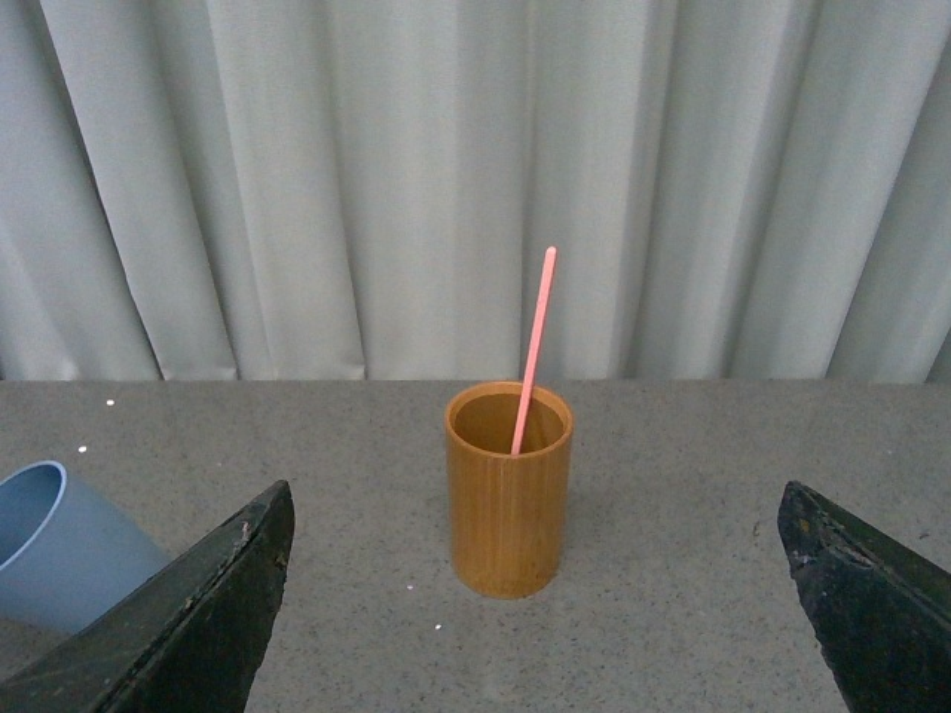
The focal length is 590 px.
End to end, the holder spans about 14.9 cm.
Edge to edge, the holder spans 7.6 cm.
